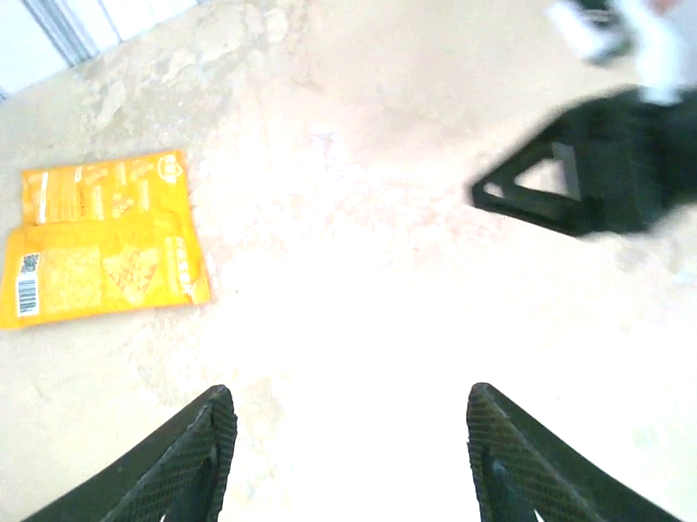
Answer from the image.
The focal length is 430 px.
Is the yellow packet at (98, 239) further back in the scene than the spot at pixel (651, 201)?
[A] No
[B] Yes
[B] Yes

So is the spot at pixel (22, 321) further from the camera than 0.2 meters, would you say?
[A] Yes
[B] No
[A] Yes

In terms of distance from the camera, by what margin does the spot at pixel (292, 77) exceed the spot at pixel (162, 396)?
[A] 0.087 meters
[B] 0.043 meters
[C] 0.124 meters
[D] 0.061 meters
[A] 0.087 meters

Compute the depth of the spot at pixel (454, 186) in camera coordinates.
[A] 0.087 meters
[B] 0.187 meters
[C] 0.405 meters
[C] 0.405 meters

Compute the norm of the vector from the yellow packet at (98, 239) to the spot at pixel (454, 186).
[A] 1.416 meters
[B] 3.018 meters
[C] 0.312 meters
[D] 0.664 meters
[C] 0.312 meters

